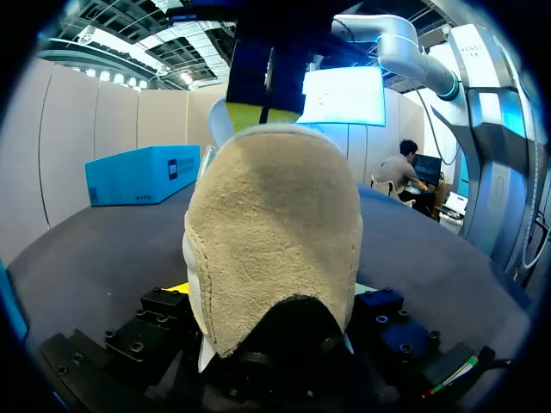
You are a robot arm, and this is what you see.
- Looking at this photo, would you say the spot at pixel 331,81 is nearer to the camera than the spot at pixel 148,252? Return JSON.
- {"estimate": false}
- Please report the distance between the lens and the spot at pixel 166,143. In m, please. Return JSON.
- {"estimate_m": 2.22}
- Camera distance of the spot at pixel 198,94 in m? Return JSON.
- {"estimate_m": 2.19}
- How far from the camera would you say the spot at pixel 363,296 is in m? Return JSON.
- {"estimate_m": 0.07}
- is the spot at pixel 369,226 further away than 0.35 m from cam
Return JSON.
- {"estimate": false}
